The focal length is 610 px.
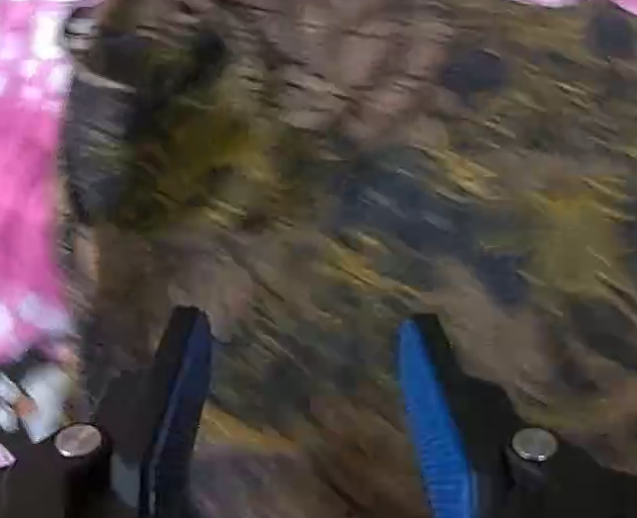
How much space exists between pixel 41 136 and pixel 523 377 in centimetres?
18.4

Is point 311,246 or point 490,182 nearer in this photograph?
point 311,246

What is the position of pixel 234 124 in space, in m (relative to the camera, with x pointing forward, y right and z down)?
(0.194, -0.028, -0.044)

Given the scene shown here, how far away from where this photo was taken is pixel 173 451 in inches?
3.41

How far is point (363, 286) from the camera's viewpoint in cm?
19.1

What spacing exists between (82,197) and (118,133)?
21 mm

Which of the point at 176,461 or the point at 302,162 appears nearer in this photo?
the point at 176,461

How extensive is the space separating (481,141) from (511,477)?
6.77 inches

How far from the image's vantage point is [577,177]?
9.20 inches

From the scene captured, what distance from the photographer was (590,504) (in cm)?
6.8

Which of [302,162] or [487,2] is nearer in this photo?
[302,162]

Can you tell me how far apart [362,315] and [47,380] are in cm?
9.5

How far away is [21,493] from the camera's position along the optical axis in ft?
0.22

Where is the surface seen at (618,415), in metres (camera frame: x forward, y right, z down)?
(0.186, 0.103, 0.057)

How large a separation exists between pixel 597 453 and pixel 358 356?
0.09 meters

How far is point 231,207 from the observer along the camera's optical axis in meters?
0.19

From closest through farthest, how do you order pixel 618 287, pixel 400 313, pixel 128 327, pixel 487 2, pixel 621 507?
pixel 621 507
pixel 128 327
pixel 400 313
pixel 618 287
pixel 487 2

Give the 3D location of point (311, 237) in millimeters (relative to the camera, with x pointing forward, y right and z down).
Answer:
(193, -2, -7)

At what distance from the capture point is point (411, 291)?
7.68 inches

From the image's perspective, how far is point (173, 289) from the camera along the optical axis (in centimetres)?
16.4

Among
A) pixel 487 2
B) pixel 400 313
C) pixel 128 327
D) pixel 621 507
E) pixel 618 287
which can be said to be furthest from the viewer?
pixel 487 2

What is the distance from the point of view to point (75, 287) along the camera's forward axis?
15.4cm

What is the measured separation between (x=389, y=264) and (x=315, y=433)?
6.4 centimetres
